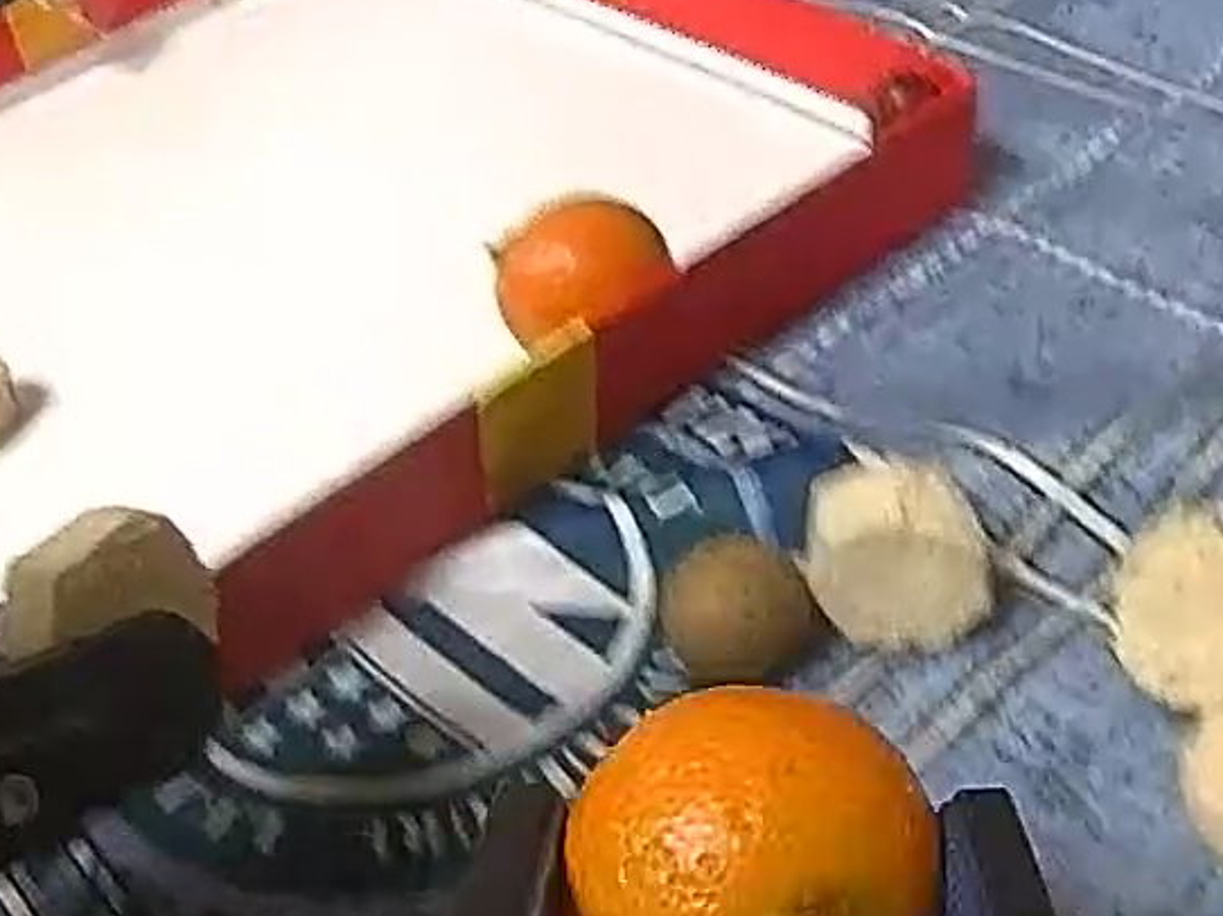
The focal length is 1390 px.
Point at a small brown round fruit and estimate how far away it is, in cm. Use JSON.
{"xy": [732, 603], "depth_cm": 20.3}
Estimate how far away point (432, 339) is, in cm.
27.4
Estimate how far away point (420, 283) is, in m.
0.289
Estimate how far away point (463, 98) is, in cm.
34.7
